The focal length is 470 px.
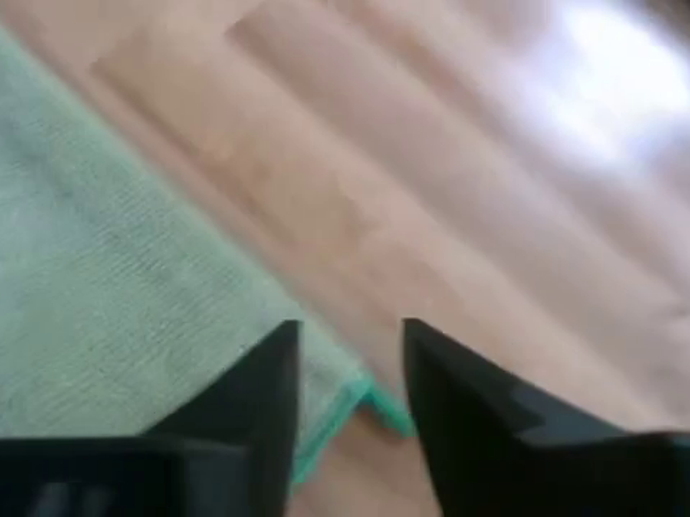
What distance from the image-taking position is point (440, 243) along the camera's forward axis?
181 mm

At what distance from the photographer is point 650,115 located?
0.735 feet

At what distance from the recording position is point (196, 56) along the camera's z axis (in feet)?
0.58

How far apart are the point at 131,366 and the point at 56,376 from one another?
0.02 meters

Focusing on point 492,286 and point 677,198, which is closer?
point 492,286

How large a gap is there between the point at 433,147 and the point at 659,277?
0.11 metres

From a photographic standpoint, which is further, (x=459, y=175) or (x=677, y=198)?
(x=677, y=198)

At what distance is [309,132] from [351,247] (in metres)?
0.05

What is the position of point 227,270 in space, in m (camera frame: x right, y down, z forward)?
(-0.041, 0.004, 0.159)

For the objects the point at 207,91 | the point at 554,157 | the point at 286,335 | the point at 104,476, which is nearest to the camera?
the point at 104,476

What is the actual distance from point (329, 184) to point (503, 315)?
3.22 inches

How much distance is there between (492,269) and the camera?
183 mm

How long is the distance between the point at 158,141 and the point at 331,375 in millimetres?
104

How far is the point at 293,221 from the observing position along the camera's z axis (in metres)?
0.17

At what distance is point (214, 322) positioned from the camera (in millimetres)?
153

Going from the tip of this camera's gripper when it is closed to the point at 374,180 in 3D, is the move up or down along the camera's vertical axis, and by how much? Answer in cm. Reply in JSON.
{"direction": "up", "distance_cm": 4.9}

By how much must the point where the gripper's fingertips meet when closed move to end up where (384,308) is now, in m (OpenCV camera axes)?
(0.011, -0.001, 0.059)

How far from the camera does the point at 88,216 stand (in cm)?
15.2

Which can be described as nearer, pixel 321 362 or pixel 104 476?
pixel 104 476

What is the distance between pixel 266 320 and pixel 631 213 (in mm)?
162

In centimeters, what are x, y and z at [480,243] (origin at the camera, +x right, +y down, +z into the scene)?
(5.2, -0.6, 18.5)

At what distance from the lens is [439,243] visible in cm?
18.1

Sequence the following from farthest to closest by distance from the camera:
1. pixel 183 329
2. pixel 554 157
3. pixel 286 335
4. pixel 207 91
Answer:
1. pixel 554 157
2. pixel 207 91
3. pixel 183 329
4. pixel 286 335

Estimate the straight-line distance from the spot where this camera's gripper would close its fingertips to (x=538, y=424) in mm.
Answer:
52

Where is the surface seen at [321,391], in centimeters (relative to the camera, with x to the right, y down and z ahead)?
(-0.8, 4.4, 15.6)

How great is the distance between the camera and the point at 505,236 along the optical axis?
7.43 inches

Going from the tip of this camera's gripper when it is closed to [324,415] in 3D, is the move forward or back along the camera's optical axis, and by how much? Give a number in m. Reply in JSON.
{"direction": "forward", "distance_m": 0.044}
